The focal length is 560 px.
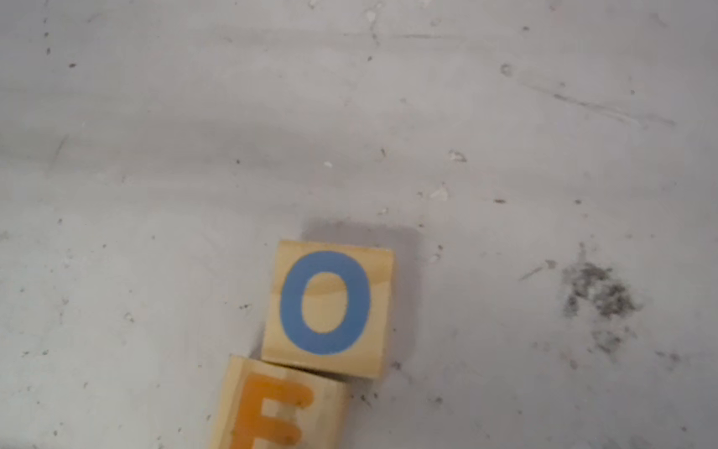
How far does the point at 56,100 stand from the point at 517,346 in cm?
15.8

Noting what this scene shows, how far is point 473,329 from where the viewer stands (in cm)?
14.4

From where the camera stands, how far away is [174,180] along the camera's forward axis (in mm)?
169

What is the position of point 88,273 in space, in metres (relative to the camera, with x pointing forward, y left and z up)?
(0.164, 0.081, -0.014)

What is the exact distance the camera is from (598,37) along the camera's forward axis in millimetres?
162

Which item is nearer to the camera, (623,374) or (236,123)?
(623,374)

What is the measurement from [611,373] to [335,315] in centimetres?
6.8

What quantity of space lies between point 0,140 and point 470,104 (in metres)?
0.149

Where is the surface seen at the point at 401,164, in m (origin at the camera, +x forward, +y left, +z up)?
(0.160, -0.011, 0.014)

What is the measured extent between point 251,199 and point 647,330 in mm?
108

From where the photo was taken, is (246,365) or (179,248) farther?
(179,248)

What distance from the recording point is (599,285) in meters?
0.143

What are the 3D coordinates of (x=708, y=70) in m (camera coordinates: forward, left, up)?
(0.155, -0.089, 0.036)

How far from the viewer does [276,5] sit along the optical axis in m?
0.180

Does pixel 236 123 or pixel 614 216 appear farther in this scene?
pixel 236 123

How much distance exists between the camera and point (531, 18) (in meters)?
0.166

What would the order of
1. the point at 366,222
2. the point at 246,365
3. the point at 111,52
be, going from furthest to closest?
the point at 111,52
the point at 366,222
the point at 246,365

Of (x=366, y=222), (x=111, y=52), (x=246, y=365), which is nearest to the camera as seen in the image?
(x=246, y=365)

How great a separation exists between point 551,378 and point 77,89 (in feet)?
0.538

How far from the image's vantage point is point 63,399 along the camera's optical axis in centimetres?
15.4

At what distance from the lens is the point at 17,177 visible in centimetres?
17.7

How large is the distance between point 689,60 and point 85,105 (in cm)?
17.5

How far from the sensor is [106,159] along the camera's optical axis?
0.572 ft
